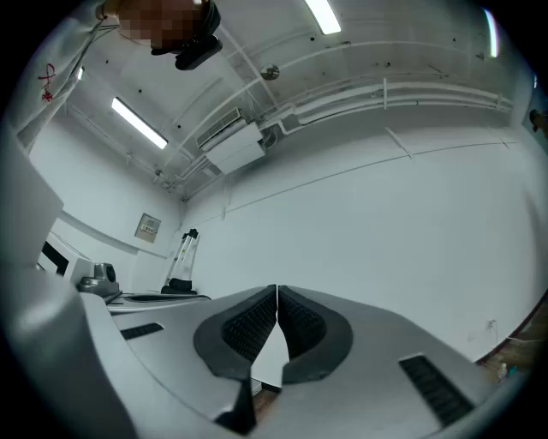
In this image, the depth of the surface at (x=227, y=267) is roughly 1.4 metres.
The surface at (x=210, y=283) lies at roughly 1.4 metres from the camera.
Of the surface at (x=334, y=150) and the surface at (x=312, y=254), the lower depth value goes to the surface at (x=312, y=254).
